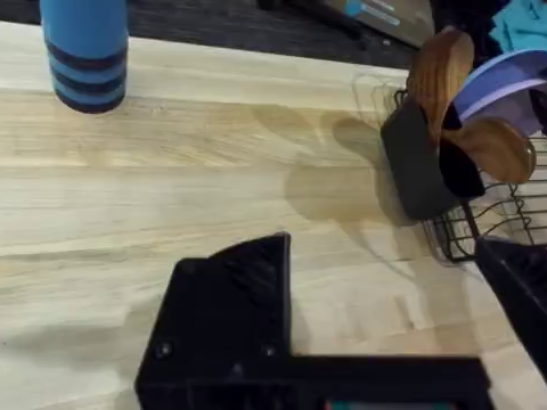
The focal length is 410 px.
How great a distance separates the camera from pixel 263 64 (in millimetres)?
588

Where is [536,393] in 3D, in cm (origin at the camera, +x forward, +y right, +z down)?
(54.7, 35.8, 25.7)

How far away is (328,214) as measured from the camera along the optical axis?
0.535 meters

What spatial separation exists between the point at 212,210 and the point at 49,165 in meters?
0.174

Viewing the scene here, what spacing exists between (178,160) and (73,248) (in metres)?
0.148

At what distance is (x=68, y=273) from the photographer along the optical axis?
16.19 inches

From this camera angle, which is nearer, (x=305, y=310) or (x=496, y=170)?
(x=496, y=170)

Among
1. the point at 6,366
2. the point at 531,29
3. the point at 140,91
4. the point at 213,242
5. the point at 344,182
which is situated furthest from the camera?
the point at 531,29

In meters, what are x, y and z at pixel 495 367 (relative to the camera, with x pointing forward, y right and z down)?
(0.539, 0.296, 0.217)

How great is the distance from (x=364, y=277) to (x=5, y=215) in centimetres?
39.7

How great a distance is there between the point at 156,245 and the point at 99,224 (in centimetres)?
6.0

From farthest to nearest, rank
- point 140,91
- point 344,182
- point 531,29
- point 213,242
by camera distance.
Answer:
point 531,29, point 344,182, point 140,91, point 213,242

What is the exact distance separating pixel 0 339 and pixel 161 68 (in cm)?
34.3

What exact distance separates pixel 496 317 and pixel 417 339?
14.3cm

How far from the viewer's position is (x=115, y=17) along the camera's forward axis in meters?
0.371

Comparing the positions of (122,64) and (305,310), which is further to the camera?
(305,310)

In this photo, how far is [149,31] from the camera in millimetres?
1626

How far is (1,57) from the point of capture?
1.529ft

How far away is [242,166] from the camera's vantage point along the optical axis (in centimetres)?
51.8

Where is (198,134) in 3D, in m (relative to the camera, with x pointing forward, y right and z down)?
(0.513, -0.091, -0.086)

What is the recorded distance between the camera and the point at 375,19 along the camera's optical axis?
6.363 feet

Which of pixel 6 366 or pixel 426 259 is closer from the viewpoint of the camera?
pixel 6 366

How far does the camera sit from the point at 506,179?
391 millimetres
